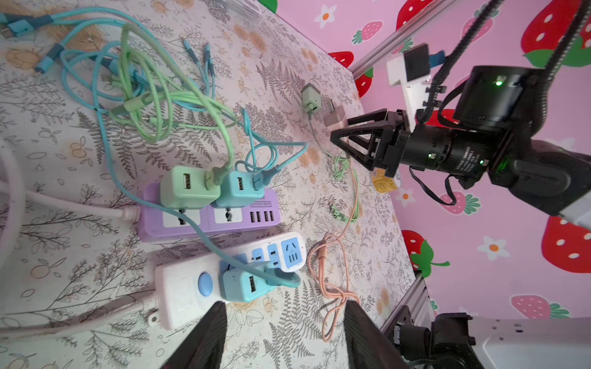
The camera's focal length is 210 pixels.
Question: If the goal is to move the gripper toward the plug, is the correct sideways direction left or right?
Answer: left

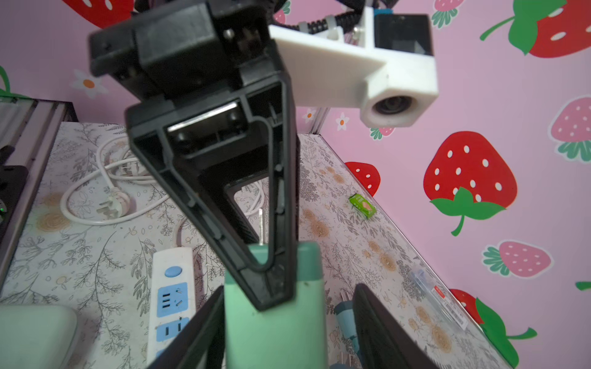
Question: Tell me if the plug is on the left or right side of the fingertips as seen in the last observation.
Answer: left

